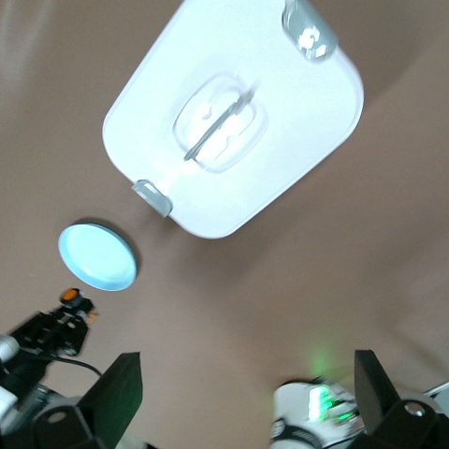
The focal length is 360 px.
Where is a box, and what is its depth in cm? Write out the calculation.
Pixel: (298, 104)
Endpoints: (163, 29), (294, 183)
Size in pixels = √((294 − 163)² + (183 − 29)²) = 202 px
Real size ≈ 24.0 cm
Depth = focal length × real size ÷ size in pixels = 360 × 24.0 ÷ 202 = 42.8 cm
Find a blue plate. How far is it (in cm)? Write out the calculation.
Pixel: (97, 255)
Endpoints: (63, 230), (133, 282)
Size in pixels = √((133 − 63)² + (282 − 230)²) = 87 px
Real size ≈ 19.2 cm
Depth = focal length × real size ÷ size in pixels = 360 × 19.2 ÷ 87 = 79.4 cm
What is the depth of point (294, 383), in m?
0.929
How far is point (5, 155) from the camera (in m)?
0.739
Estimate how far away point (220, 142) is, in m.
0.473
